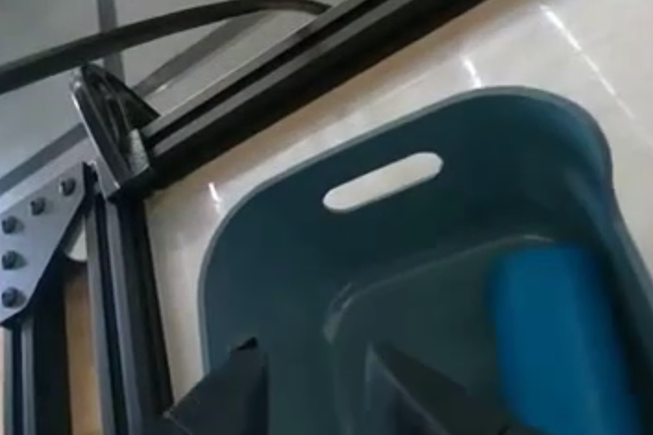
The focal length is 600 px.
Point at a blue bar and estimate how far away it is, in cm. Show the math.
Location: (565, 358)
Edge pixels: (502, 387), (622, 355)
Apparent span = sqrt((622 - 502)^2 + (387 - 355)^2) = 124 px
Actual span ≈ 2.7 cm
Distance from the camera = focal length * actual span / apparent span = 600 * 2.7 / 124 = 13.1 cm
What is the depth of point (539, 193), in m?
0.152
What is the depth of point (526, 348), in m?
0.140
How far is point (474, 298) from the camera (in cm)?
17.5
